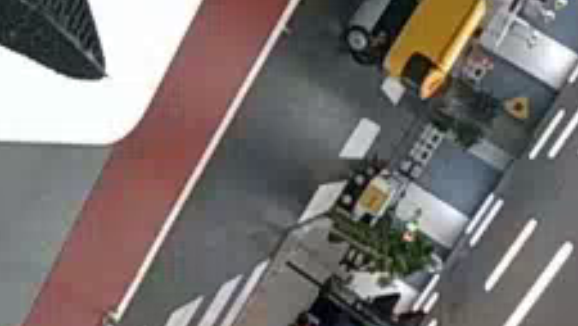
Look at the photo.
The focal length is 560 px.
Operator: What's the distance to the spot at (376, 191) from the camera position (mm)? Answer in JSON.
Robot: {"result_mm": 8538}
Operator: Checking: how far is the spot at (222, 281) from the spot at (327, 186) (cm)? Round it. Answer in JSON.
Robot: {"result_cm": 248}
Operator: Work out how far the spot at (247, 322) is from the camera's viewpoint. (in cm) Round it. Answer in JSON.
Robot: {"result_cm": 735}
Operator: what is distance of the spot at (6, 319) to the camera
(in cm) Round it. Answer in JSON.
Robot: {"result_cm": 222}
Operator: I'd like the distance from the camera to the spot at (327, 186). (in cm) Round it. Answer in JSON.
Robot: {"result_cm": 707}
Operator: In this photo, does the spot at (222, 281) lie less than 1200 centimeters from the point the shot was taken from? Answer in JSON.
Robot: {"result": true}
